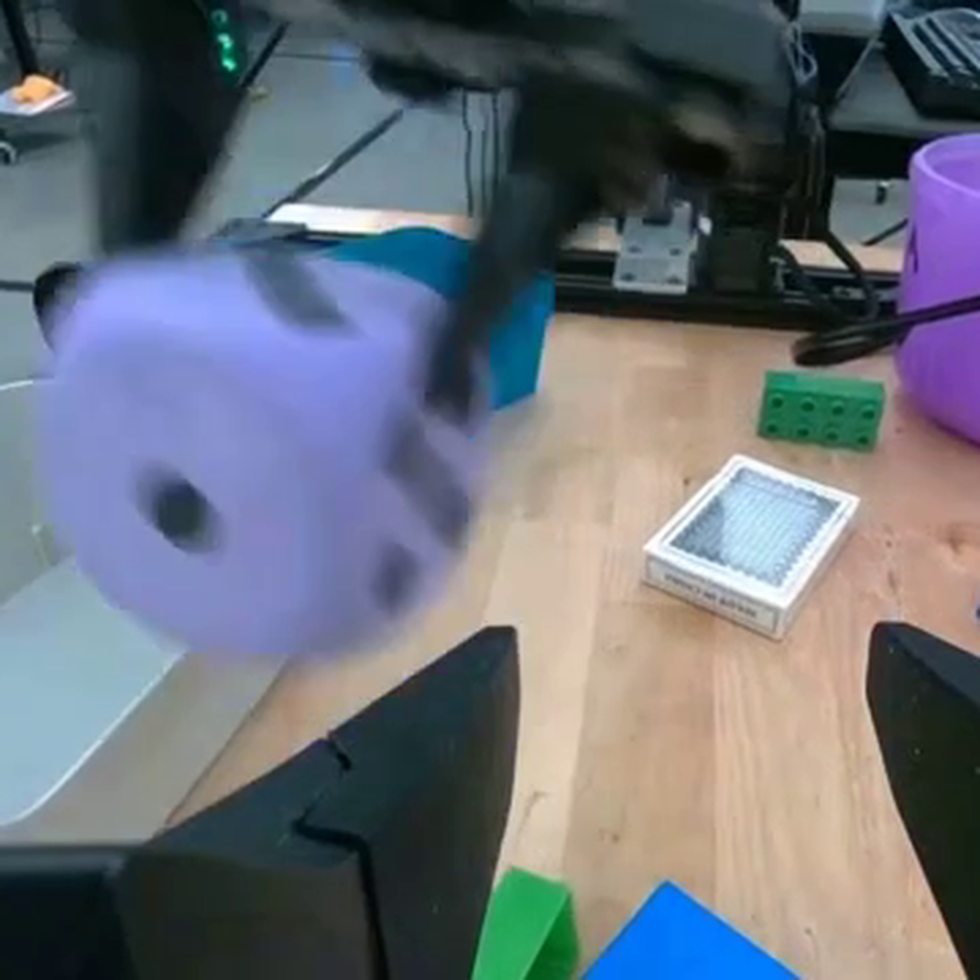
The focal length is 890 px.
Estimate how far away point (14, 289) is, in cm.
261.1
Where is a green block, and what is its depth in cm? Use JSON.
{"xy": [820, 409], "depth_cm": 46.8}
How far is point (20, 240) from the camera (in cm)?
292.7
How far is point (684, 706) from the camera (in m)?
0.326
